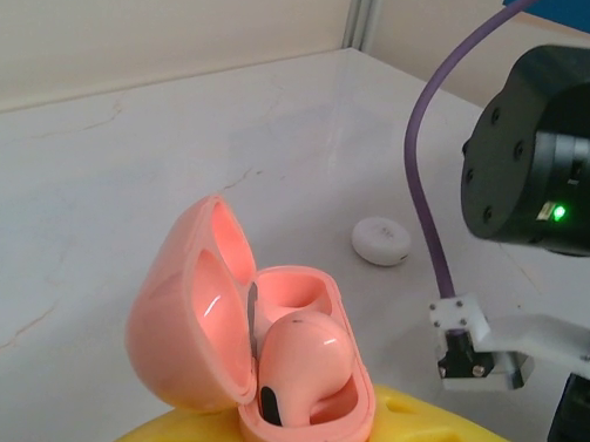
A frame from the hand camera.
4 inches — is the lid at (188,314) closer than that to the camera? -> Yes.
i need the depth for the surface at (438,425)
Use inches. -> 2.7
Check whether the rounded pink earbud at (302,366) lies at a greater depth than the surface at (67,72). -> No.
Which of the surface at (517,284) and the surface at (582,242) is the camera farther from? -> surface at (517,284)
